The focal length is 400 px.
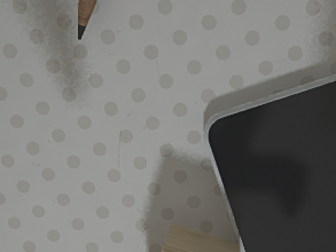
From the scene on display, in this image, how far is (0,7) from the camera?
18.8 cm

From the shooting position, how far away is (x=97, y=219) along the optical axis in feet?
0.652

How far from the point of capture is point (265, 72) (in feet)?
0.585

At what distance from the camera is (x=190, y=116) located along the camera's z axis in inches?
7.30

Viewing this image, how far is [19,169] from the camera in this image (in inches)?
7.84

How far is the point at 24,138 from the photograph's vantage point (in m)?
0.196
